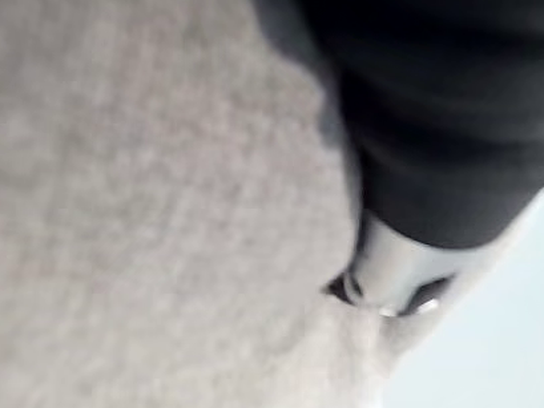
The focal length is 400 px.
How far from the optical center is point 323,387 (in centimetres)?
10.2

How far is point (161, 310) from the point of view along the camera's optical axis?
2.93 inches

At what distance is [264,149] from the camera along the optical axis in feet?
0.24

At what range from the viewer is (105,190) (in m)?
0.05

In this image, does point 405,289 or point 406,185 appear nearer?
point 406,185

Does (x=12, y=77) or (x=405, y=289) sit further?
(x=405, y=289)

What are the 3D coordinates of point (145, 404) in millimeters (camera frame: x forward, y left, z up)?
(74, 23, -37)

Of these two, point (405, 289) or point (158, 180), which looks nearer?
point (158, 180)

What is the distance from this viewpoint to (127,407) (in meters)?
0.07

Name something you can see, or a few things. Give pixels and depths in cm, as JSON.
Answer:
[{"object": "grey cloth", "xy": [36, 201], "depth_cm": 4.8}]

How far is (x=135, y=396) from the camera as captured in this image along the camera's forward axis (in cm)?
7.1

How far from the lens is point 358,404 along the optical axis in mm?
105

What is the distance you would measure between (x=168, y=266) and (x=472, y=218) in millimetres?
54

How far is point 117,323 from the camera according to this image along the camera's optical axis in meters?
0.06

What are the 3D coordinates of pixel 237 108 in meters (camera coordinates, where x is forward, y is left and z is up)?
(0.075, 0.007, 0.018)

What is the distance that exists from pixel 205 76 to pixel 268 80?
1.1cm

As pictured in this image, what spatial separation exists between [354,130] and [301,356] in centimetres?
6.0

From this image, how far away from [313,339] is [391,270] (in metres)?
0.03
